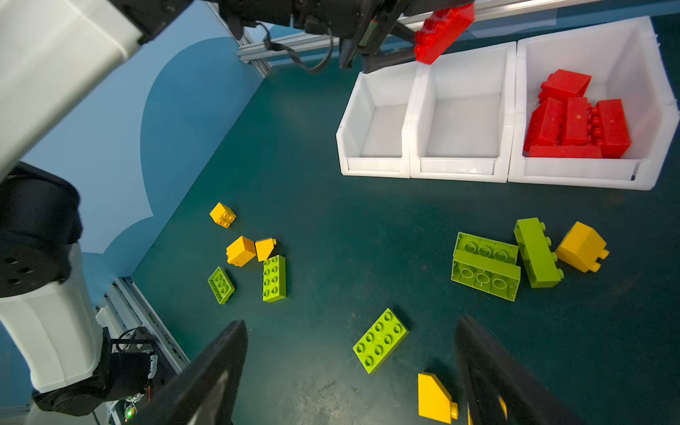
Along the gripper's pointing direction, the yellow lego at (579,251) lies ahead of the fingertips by 13.4 centimetres.
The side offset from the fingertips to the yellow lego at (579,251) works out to 23.6 centimetres to the right.
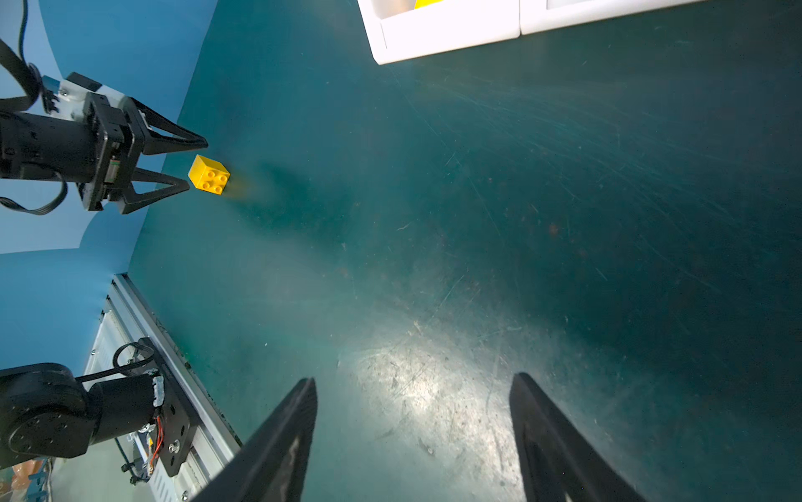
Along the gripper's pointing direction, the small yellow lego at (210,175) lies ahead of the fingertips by 30.6 centimetres.
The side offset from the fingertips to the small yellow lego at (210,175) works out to 25.9 centimetres to the left.
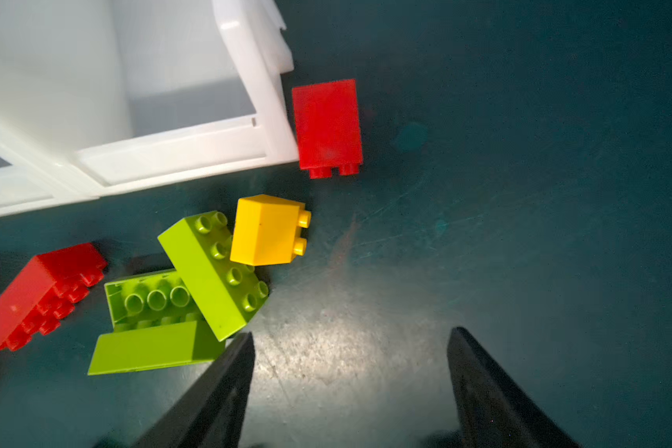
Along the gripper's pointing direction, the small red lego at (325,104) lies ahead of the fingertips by 7.3 centimetres.
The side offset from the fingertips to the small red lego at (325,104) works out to 1.2 centimetres to the left.
